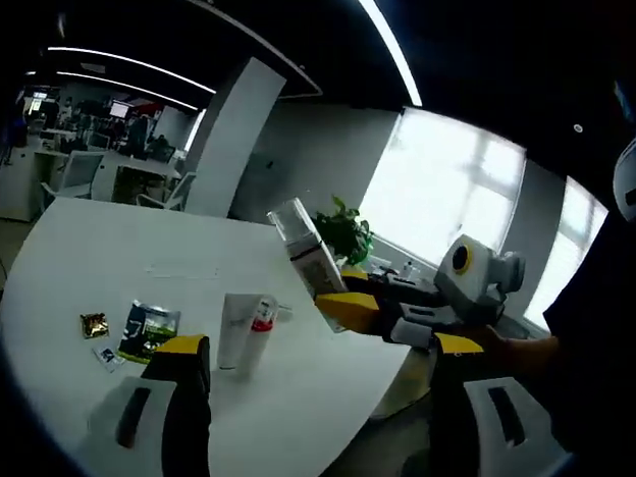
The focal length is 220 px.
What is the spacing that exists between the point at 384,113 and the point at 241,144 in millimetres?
2075

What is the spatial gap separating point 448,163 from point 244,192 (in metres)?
3.362

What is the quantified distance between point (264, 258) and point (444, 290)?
821mm

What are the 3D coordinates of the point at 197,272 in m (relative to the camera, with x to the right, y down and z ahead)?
(-0.366, 0.102, 0.575)

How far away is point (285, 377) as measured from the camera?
362mm

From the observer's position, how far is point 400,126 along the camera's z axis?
244.3 centimetres

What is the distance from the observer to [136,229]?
0.590 m

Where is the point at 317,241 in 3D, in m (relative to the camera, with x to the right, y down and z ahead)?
(0.000, 0.002, 0.158)

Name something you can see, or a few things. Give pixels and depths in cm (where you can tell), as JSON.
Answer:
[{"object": "red cap", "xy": [263, 325], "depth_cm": 31.3}, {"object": "dark sachet", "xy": [150, 331], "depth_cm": 29.1}, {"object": "white round table", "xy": [113, 242]}, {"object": "small gold packet", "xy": [94, 323]}, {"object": "small white packet", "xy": [108, 354]}]

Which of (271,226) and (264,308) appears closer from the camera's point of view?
(264,308)

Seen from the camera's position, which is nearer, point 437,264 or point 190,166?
point 437,264

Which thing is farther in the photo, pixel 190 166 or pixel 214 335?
pixel 190 166

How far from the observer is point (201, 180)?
8.417ft

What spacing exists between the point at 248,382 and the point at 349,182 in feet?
8.806

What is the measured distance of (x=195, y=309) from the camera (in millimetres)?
430

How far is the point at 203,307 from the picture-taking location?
452 millimetres

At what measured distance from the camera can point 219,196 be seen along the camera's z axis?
2.900 m

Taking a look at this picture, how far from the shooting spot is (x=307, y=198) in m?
3.060
